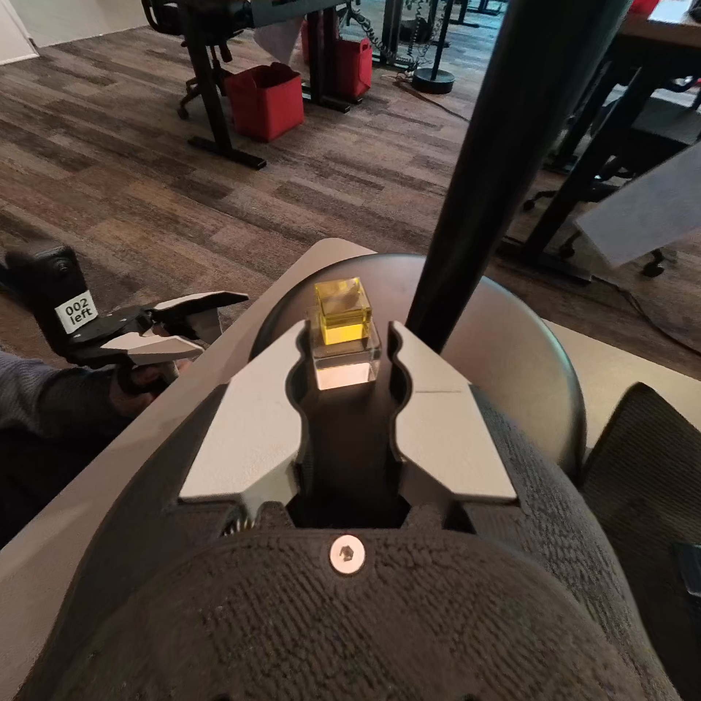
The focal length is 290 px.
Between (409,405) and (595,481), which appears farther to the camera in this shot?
(595,481)

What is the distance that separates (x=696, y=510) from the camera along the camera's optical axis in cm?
18.0

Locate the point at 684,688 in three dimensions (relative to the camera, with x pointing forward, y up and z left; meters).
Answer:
(0.139, -0.160, -0.158)

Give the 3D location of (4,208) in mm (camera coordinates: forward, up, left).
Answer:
(1438, 695, 1690)

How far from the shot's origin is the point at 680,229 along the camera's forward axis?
0.989m

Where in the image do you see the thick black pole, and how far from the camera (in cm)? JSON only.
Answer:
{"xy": [493, 171], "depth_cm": 9.9}

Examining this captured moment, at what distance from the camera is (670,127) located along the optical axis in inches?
44.14

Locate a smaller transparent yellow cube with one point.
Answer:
(341, 307)

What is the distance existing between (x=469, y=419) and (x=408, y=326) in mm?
101

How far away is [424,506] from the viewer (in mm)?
60

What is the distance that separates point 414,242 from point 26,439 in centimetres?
144.0

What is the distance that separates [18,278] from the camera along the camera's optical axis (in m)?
0.243

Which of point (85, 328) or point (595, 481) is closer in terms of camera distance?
point (595, 481)

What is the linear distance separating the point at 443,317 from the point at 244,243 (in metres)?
1.422

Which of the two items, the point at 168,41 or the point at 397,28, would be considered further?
the point at 168,41

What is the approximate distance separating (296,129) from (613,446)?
2547 mm

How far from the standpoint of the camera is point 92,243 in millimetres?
1330

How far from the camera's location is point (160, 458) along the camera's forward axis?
0.071 metres

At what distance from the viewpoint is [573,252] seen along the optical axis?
138.9 cm
